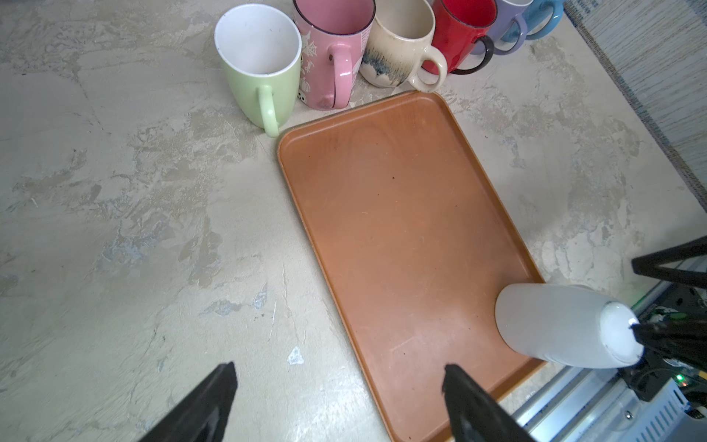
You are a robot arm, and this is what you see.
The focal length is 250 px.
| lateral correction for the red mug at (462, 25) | right |
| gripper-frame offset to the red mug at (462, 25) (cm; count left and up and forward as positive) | (-17, 15, 33) |
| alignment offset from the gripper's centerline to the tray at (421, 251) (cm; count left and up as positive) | (-11, -10) |
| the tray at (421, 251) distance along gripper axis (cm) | 20 |
